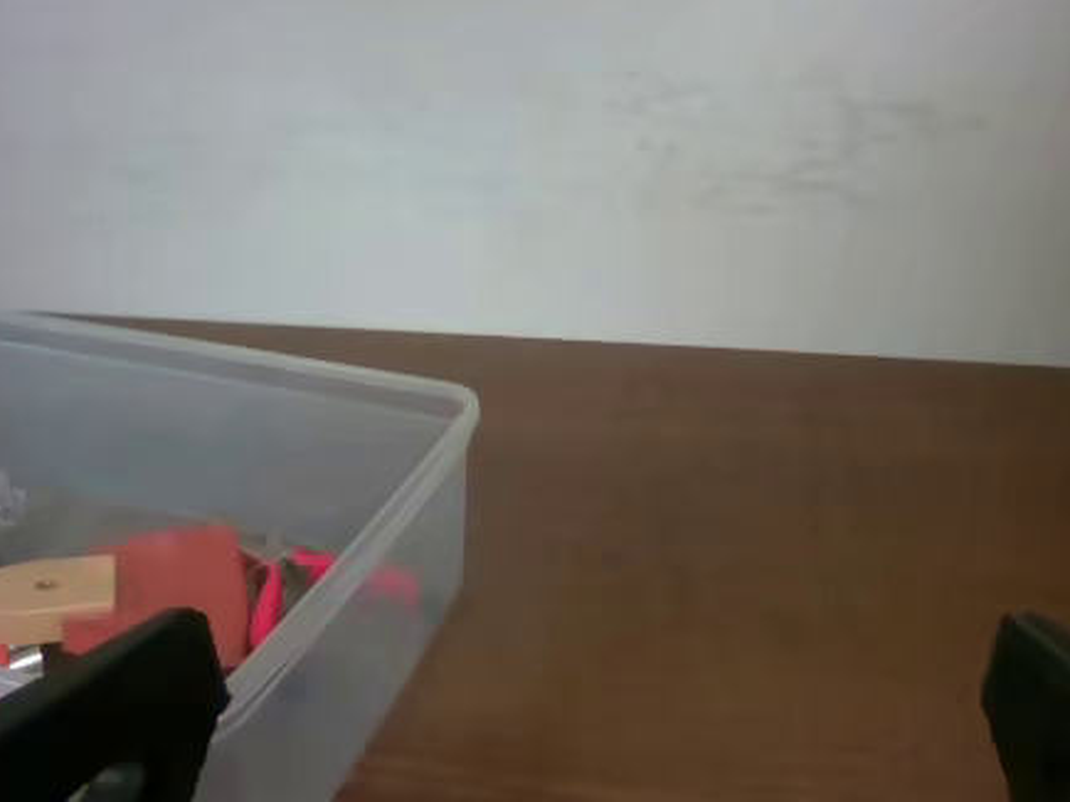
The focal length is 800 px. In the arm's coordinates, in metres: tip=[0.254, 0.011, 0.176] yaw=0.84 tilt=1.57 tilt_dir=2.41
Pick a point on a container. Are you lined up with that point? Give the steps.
Container: at (186, 363)
Where the gripper would land, going straight down: below the picture
Error right in the picture: about -0.190 m
Error up in the picture: about 0.267 m
Picture right, in the arm's axes = (cos(yaw), sin(yaw)) = (cos(0.84), sin(0.84)) = (0.667, 0.745)
Picture up, in the arm's axes = (-sin(yaw), cos(yaw)) = (-0.745, 0.667)
Move = error right * picture right + error up * picture up = -0.190 * (0.667, 0.745) + 0.267 * (-0.745, 0.667) = (-0.326, 0.037) m
Target = tip + move = (0.254, 0.011) + (-0.326, 0.037) = (-0.072, 0.048) m
Distance to move = sqrt((-0.326)^2 + 0.037^2) = 0.328 m
Lined up (within 0.02 m)? 0.328 >= 0.02, so no
